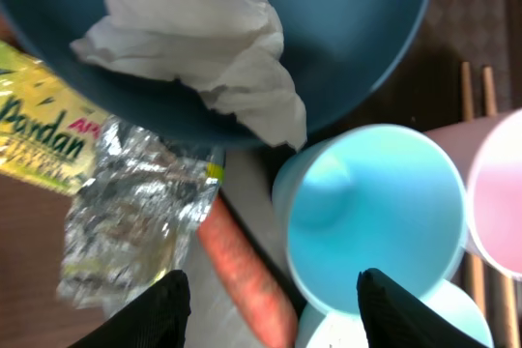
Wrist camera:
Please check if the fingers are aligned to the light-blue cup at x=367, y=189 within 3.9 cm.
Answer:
no
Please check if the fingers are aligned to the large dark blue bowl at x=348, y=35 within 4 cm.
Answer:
no
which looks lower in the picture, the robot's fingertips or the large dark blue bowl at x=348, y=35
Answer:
the robot's fingertips
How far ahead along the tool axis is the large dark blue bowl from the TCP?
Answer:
12 cm
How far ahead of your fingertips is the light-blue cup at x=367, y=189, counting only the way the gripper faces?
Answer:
9 cm
